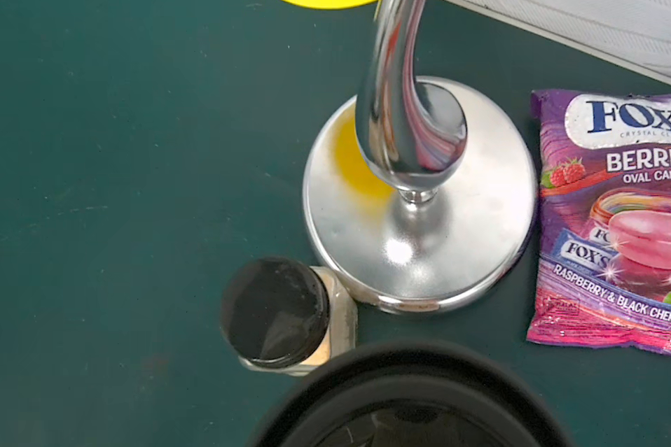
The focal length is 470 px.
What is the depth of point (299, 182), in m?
0.32
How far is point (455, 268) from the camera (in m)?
0.28
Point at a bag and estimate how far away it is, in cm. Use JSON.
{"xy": [650, 278], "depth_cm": 26.9}
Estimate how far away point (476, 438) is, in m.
0.10
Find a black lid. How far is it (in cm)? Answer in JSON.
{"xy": [276, 302], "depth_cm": 19.3}
